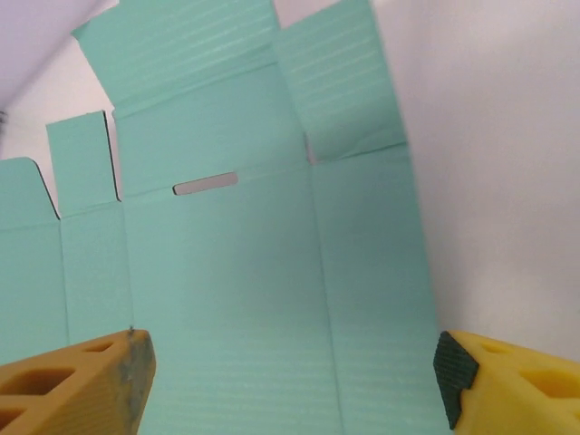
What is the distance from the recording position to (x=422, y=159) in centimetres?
15.1

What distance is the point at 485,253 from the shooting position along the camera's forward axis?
12.9 cm

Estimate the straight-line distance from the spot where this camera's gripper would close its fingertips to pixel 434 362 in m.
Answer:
0.039

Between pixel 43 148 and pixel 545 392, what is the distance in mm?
586

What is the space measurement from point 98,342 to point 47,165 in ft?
1.540

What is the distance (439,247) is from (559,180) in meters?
0.046

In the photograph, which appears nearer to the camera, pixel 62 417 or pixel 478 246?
pixel 62 417

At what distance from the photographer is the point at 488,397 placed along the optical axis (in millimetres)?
70

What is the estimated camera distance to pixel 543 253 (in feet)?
0.390

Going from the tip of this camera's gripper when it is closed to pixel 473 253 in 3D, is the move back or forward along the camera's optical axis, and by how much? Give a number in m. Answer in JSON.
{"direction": "forward", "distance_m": 0.038}

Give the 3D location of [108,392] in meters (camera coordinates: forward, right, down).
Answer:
(0.074, -0.039, 0.037)

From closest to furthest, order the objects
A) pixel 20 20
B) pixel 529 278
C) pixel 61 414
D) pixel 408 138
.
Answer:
pixel 61 414 → pixel 529 278 → pixel 408 138 → pixel 20 20

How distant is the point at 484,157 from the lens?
136 mm

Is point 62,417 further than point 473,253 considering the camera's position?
No

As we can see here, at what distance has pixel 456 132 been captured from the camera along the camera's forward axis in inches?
5.69

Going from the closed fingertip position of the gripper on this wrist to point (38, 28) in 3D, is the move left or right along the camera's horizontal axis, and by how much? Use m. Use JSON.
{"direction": "left", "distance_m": 0.346}

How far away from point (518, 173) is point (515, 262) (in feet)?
0.106

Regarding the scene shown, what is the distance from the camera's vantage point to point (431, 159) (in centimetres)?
14.9

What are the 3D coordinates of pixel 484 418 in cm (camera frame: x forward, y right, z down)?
(7.2, 4.0, 4.1)

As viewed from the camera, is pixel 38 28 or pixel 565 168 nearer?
pixel 565 168

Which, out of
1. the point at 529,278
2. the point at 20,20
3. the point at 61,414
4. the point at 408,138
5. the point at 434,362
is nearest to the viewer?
the point at 61,414

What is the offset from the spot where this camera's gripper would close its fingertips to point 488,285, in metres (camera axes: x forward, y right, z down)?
(0.033, 0.070, -0.011)

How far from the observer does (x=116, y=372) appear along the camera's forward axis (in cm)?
7.7

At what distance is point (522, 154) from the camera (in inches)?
5.05

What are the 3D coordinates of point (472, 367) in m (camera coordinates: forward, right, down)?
(0.076, 0.039, 0.033)
